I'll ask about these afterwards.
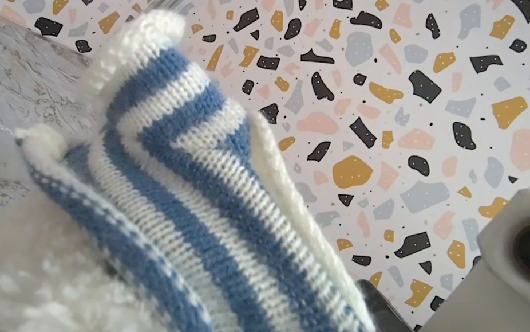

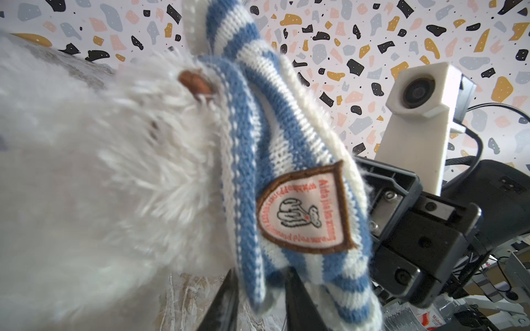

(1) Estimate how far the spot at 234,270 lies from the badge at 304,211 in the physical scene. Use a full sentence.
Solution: The spot at 234,270 lies at a distance from the badge at 304,211 of about 1.7 in.
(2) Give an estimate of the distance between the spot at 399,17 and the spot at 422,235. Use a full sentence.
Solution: Between the spot at 399,17 and the spot at 422,235, the distance is 29.1 in.
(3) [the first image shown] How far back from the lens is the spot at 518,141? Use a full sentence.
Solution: The distance between the lens and the spot at 518,141 is 27.6 in.
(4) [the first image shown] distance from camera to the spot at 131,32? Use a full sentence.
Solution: The spot at 131,32 sits 3.4 in from the camera.
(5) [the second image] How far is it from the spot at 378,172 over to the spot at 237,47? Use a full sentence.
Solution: From the spot at 378,172 to the spot at 237,47 it is 4.0 in.
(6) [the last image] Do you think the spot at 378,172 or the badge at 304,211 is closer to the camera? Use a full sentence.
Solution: Between the spot at 378,172 and the badge at 304,211, the one that comes first in depth is the badge at 304,211.
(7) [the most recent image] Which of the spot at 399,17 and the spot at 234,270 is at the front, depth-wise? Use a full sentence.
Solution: Between the spot at 399,17 and the spot at 234,270, the lens is nearest to the spot at 234,270.
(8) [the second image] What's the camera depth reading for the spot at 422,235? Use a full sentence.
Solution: The distance from the camera to the spot at 422,235 is 4.3 in.
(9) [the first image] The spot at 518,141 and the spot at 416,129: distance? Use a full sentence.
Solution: Between the spot at 518,141 and the spot at 416,129, the distance is 5.8 in.
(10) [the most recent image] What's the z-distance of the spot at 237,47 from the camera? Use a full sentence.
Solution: The spot at 237,47 is at a depth of 2.8 in.
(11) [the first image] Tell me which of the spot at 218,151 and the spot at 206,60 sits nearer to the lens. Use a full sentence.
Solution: Between the spot at 218,151 and the spot at 206,60, the one closer to the camera is the spot at 218,151.
